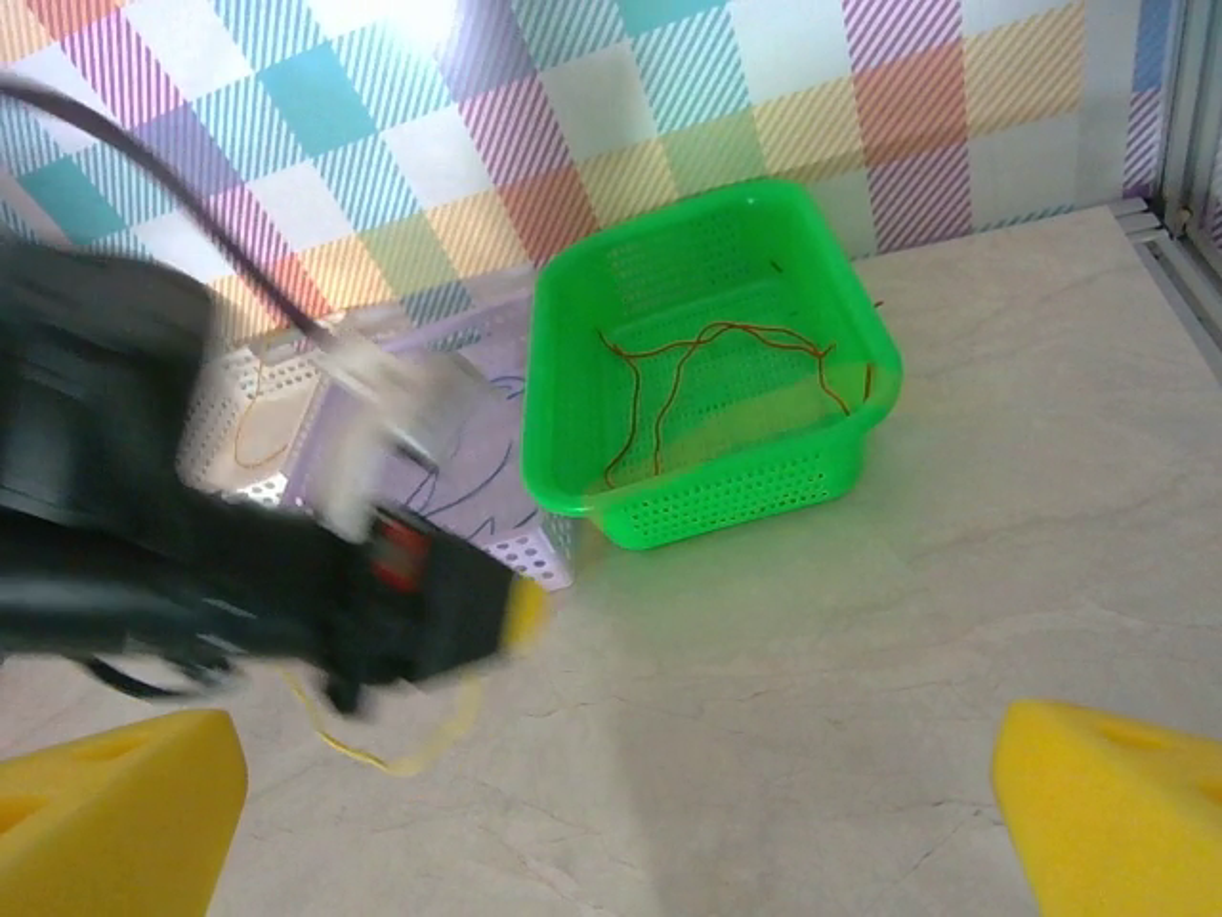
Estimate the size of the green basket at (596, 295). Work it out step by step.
True size ≈ 26.4 cm
Opposite edges: (526, 410), (877, 317)
Apparent size = √((877 − 526)² + (410 − 317)²) = 363 px
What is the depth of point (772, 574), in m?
0.515
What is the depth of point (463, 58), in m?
0.677
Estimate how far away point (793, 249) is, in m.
0.692
